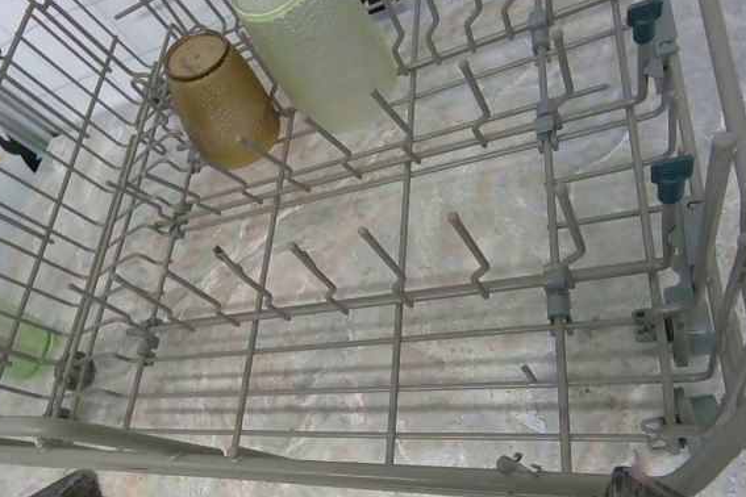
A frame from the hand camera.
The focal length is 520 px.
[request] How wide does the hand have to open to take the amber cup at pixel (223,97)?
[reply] 2.5 in
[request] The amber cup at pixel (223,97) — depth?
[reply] 14.2 in
